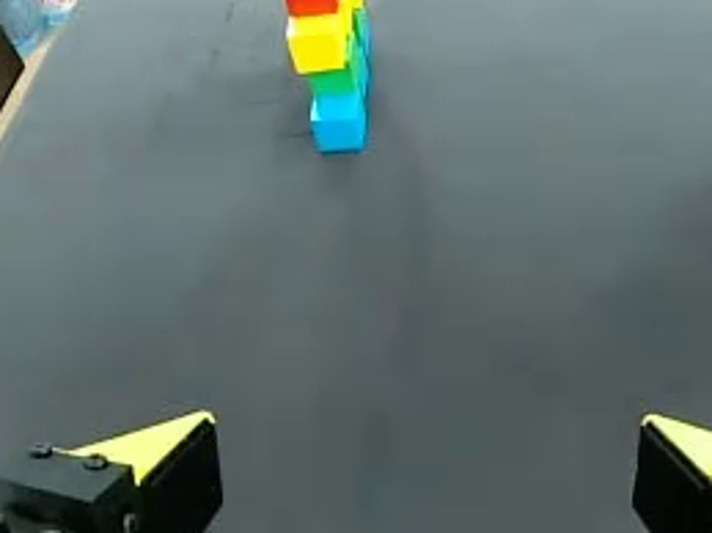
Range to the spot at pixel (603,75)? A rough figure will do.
In this image, the depth of the spot at pixel (603,75) is roughly 0.38 m.
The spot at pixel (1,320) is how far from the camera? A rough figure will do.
The spot at pixel (1,320) lies at roughly 0.36 m from the camera.
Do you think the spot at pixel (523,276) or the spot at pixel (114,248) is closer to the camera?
Depth-wise, of the spot at pixel (523,276) and the spot at pixel (114,248), the nearer is the spot at pixel (523,276).
